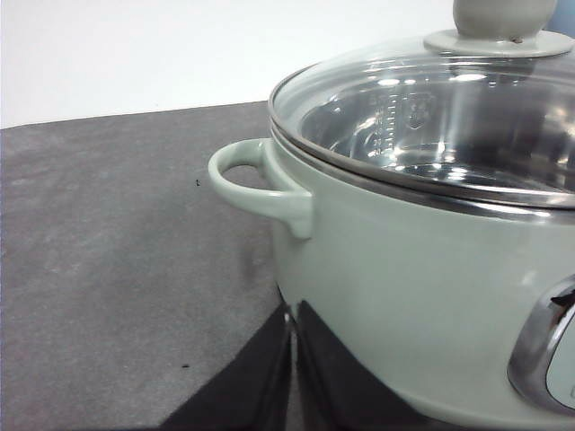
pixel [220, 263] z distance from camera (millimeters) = 341
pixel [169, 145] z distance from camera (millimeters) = 564
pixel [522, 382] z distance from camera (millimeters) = 159
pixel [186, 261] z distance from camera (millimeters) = 344
